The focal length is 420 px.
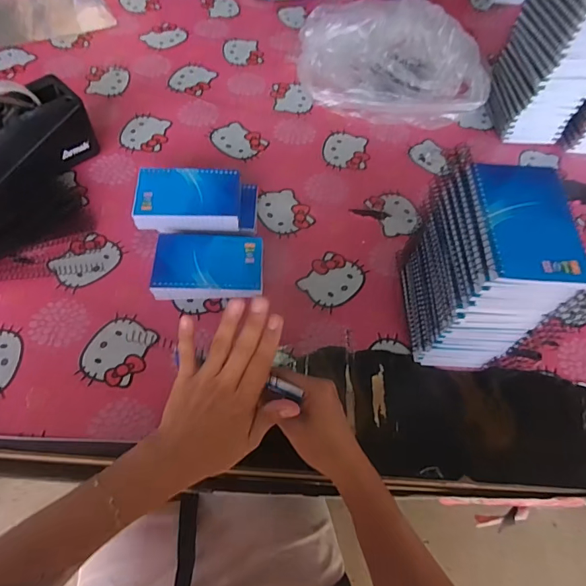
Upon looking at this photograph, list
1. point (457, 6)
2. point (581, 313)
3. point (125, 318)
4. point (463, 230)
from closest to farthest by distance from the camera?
point (463, 230), point (125, 318), point (581, 313), point (457, 6)

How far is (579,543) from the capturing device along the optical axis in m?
1.263

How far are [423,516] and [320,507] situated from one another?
0.835 m

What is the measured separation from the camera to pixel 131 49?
80.6cm

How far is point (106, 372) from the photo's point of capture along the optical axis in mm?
475

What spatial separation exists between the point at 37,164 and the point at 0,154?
0.042 m

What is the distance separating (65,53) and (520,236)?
0.837m

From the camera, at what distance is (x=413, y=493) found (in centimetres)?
47.3

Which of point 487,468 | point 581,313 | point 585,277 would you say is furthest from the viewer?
point 581,313

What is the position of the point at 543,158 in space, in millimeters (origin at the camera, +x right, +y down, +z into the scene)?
(413, -219, 728)

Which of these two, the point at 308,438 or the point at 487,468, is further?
the point at 487,468

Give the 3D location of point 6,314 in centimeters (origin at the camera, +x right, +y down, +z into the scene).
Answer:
(-34.9, 2.7, 50.1)

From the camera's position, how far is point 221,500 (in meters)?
0.592

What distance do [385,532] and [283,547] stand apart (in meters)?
0.225

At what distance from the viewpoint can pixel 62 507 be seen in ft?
1.097

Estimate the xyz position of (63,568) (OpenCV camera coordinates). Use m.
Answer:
(-0.181, 0.218, 0.320)

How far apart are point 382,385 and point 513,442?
0.157 metres

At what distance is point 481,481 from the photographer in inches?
18.06

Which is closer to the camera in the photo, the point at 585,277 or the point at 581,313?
the point at 585,277

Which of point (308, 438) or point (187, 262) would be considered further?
point (187, 262)

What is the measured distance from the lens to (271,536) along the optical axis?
1.836 ft

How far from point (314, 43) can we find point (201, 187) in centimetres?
36.0

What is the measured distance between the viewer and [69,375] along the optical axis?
0.468m
